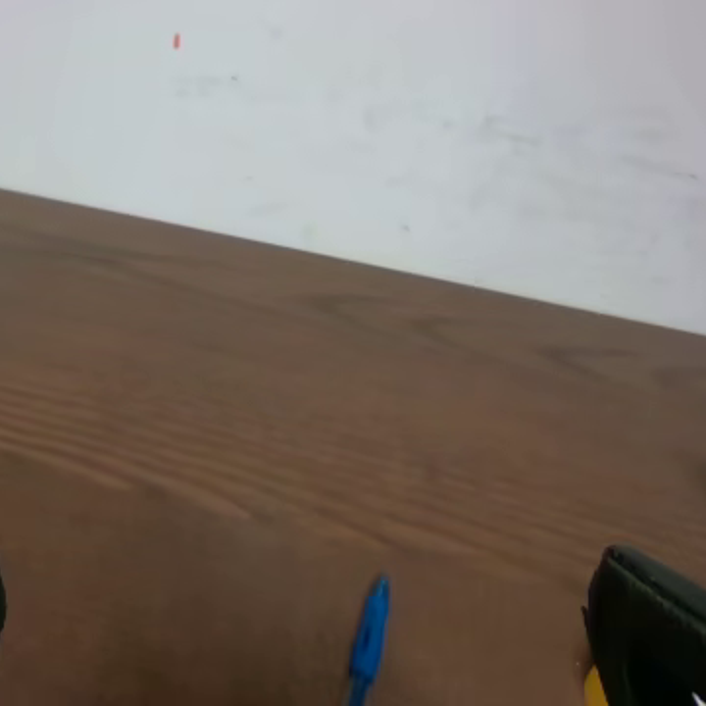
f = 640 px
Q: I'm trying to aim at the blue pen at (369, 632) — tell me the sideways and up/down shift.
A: Right: 1.4 inches; down: 6.2 inches.
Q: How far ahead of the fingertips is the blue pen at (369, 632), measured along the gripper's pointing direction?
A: 4.8 inches.
